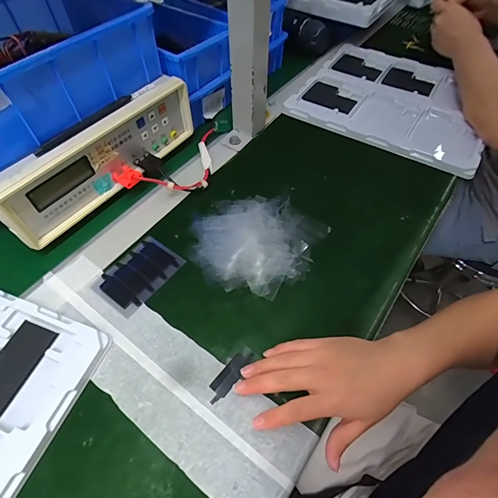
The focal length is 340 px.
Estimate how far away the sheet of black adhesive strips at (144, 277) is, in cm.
40.4
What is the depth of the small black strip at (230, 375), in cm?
33.4
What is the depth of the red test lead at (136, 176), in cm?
50.5
